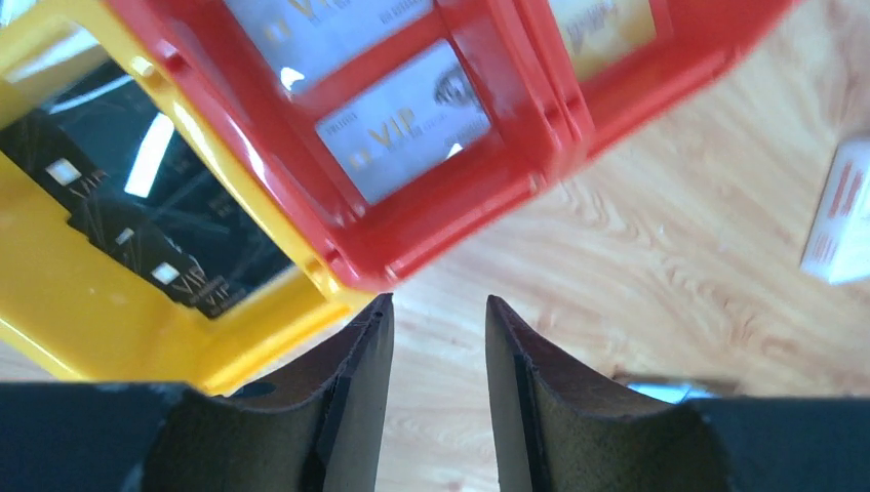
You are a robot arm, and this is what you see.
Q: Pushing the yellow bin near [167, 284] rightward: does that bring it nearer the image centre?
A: Yes.
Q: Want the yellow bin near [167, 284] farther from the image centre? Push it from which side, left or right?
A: Right.
